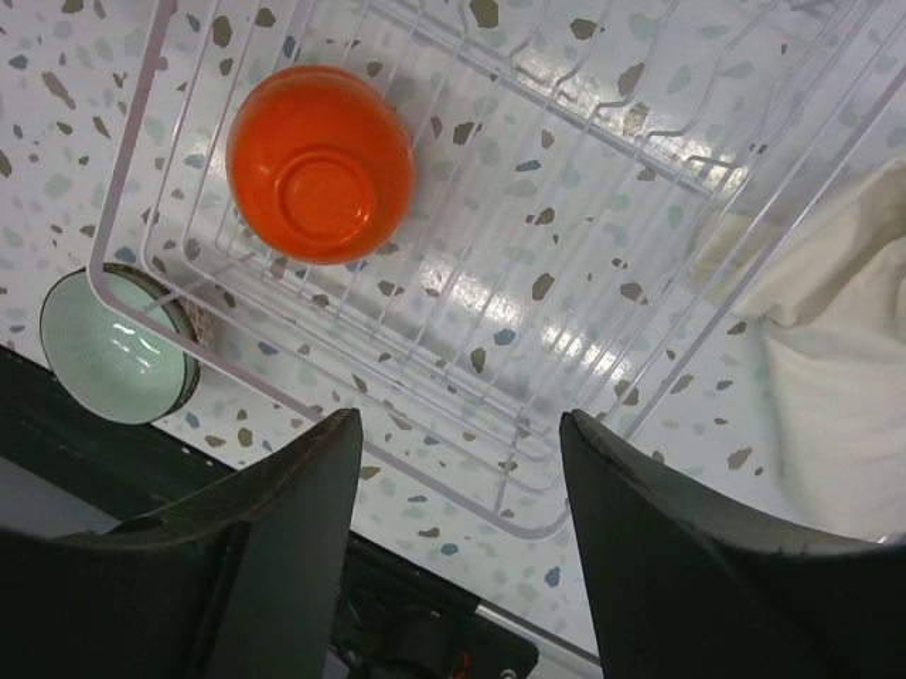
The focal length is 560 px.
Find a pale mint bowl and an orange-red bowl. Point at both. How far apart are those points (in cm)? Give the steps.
Pale mint bowl: pixel (113, 344), depth ≈ 39.9 cm
Orange-red bowl: pixel (320, 164), depth ≈ 28.6 cm
Gap across the image ≈ 20.2 cm
Depth gap = 39.9 − 28.6 = 11.3 cm
Distance = √(gap across the image² + depth gap²) = √(20.2² + 11.3²) = 23.1 cm
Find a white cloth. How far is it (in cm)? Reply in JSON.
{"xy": [835, 340], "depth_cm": 30.0}
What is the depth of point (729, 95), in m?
0.328
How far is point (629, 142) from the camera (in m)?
0.346
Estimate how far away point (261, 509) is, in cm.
7.9
